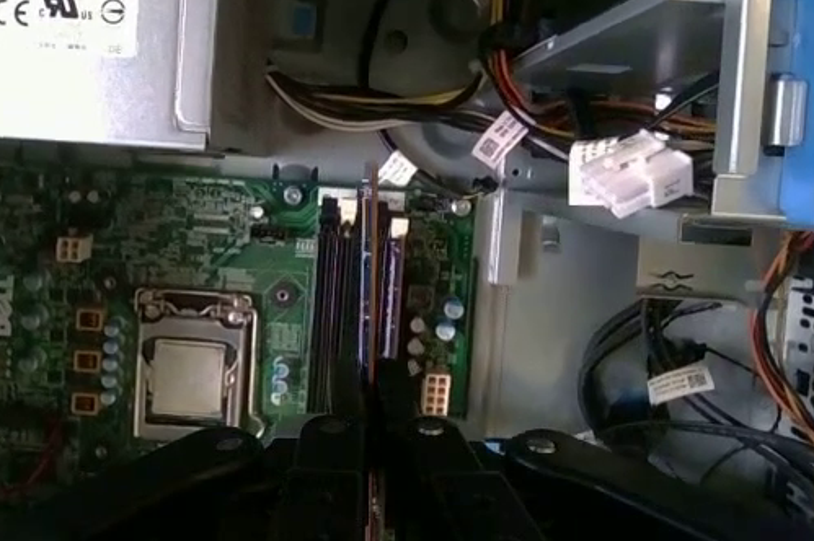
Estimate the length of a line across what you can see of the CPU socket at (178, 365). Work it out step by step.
True size ≈ 5.0 cm
Edges: (137, 365), (255, 365)
Size in the image = 255 - 137 = 118 px
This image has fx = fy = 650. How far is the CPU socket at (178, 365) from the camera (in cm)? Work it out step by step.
Depth = focal length · true size / size in the image = 650 · 5.0 / 118 = 27.5 cm
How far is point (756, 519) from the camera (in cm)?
8.4
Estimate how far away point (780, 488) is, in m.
0.29
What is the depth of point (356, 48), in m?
0.28
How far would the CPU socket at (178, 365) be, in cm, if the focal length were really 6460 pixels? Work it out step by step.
Depth = focal length · true size / size in the image = 6460 · 5.0 / 118 = 273.7 cm
